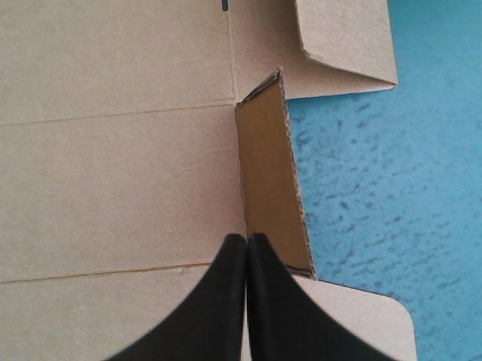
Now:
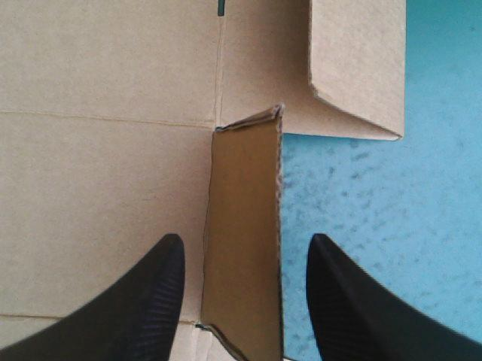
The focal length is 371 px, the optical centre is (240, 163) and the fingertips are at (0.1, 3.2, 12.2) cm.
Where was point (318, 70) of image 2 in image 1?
[307, 38]
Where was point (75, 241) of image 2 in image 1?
[141, 209]
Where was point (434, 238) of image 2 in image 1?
[438, 166]
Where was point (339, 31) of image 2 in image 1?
[321, 4]
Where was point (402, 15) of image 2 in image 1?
out of view
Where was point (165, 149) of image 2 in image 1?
[198, 127]
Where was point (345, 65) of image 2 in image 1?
[331, 30]
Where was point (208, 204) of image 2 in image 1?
[240, 166]
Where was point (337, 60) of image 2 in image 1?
[323, 27]
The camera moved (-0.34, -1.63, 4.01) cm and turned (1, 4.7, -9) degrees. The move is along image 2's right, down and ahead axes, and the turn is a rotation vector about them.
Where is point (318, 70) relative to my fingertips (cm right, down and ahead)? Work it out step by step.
Same point in image 1: (307, 38)
Lens distortion: small
With the camera's turn undone = (307, 38) rotated by (-1, -4.7, 9) degrees = (294, 56)
Disparity in x = 294 − 318 = -24 px
Pixels from centre = 294 − 240 = 54 px
Depth = (focal length × move right − pixels from centre × move ahead) ÷ disparity = (371 × (-0.34) − 54 × 4.01) ÷ (-24) = (-126.14 − 216.54) ÷ (-24) = -342.68 ÷ (-24) = 14.3 cm
Right of the camera = (x − centre x) × depth ÷ focal length = (318 − 240) × 14.3 ÷ 371 = 3.0 cm
Down from the camera = (y − centre y) × depth ÷ focal length = (70 − 163) × 14.3 ÷ 371 = -3.6 cm
Offset = (right, down, depth) − fingertips = (3.0, -3.6, 14.3) − (0.1, 3.2, 12.2) = (2.9, -6.8, 2.1) cm
If I closed now, would that point be between the fingertips? no
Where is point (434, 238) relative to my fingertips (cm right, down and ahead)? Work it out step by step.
Same point in image 1: (438, 166)
Lens distortion: small
With the camera's turn undone = (438, 166) rotated by (-1, -4.7, 9) degrees = (397, 200)
Disparity in y = 200 − 238 = -38 px
Pixels from centre = 200 − 163 = 37 px
Depth = (focal length × move down − pixels from centre × move ahead) ÷ disparity = (371 × (-1.63) − 37 × 4.01) ÷ (-38) = (-604.73 − 148.37) ÷ (-38) = -753.1 ÷ (-38) = 19.8 cm
Right of the camera ≈ 10.2 cm
Down from the camera ≈ 4.0 cm
Offset = (right, down, depth) − fingertips = (10.2, 4.0, 19.8) − (0.1, 3.2, 12.2) = (10.1, 0.8, 7.6) cm
If I closed now, would that point be between the fingertips? no
